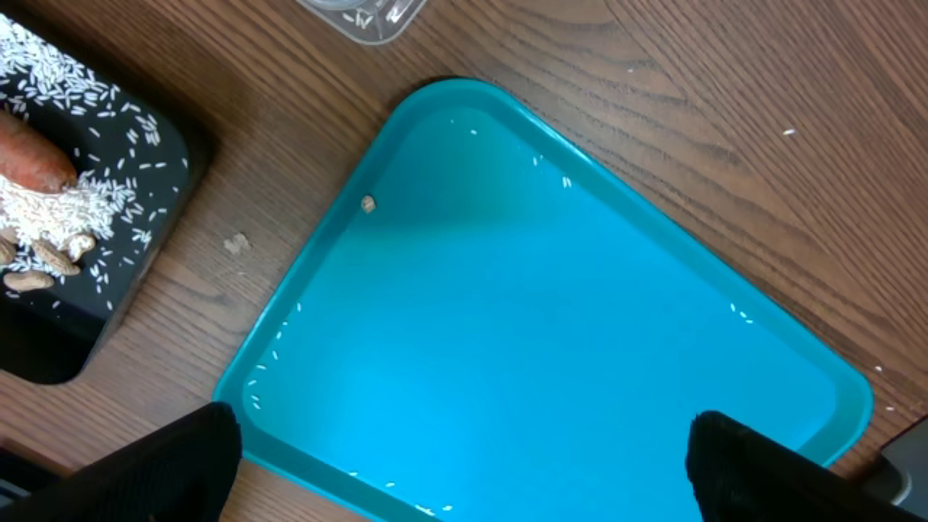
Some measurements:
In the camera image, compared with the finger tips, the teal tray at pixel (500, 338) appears higher.
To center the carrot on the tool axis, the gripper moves 23 cm to the left and 1 cm up.
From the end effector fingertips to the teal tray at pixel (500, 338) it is 23 cm.
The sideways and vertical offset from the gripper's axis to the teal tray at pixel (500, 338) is 2 cm to the right and 12 cm down.
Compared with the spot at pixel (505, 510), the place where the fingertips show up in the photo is higher.
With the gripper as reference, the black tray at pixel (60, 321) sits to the left.
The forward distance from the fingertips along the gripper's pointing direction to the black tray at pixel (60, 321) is 18 cm.
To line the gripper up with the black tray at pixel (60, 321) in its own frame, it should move 26 cm to the left and 10 cm down.
